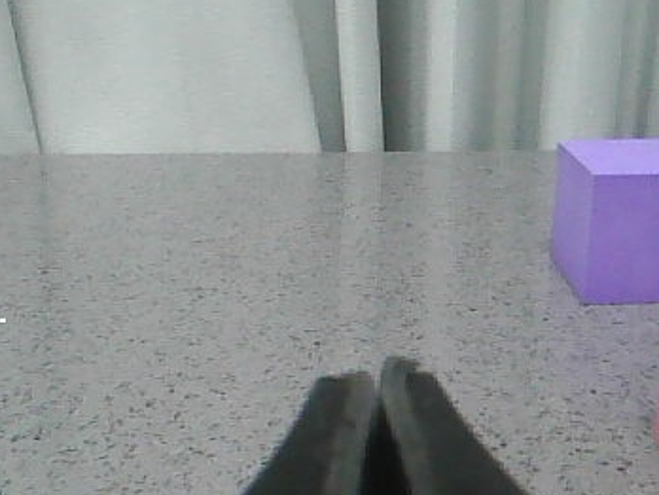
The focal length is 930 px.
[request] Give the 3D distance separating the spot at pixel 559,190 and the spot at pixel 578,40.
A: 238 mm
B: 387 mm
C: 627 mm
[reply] A: 238 mm
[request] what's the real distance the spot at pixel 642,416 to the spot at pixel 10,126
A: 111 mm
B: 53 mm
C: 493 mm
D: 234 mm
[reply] C: 493 mm
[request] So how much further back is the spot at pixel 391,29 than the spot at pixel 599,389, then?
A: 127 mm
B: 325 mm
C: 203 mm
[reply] B: 325 mm
